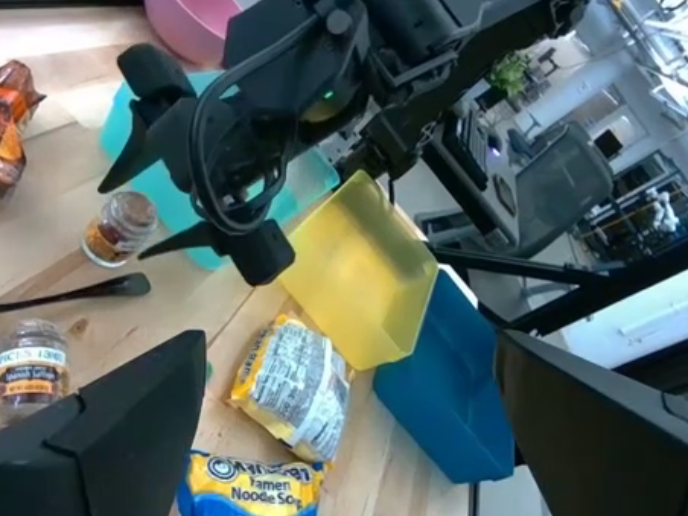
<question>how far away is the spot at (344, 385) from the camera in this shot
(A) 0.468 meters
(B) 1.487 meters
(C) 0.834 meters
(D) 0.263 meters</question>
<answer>(A)</answer>
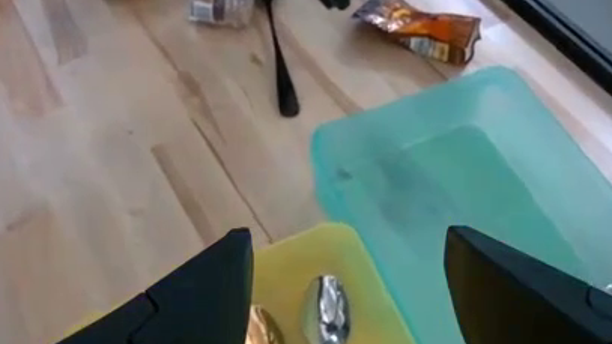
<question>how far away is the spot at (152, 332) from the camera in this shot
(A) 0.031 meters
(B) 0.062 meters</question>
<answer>(B)</answer>
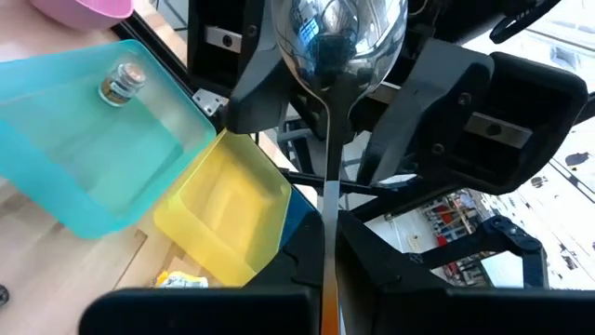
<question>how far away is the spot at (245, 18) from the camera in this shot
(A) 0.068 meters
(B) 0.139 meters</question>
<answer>(B)</answer>
